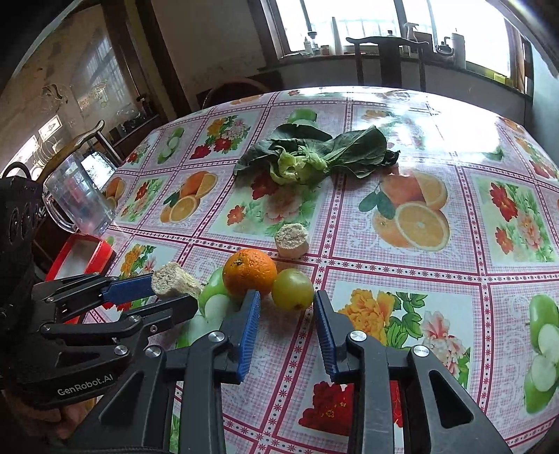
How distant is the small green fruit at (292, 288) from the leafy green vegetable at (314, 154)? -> 0.128 m
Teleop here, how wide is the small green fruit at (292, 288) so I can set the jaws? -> 0.025 m
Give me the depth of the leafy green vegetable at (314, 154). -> 0.186 m
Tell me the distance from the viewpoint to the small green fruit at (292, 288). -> 0.120 m
